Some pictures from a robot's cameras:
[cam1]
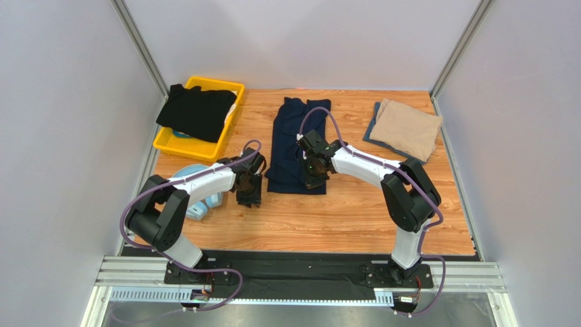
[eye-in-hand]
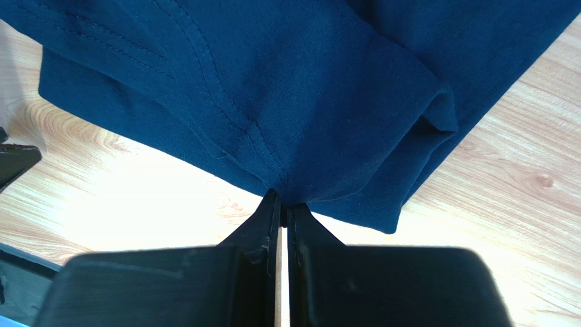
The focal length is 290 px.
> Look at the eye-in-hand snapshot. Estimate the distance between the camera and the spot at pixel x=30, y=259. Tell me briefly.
About 28.9 cm from the camera.
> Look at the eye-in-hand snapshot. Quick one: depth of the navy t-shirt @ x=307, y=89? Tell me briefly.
12.8 cm.
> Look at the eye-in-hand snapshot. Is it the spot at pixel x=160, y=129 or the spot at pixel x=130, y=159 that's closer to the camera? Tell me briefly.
The spot at pixel x=160, y=129, I think.
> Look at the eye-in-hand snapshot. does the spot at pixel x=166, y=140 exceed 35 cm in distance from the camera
no
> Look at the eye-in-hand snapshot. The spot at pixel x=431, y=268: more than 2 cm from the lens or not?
yes
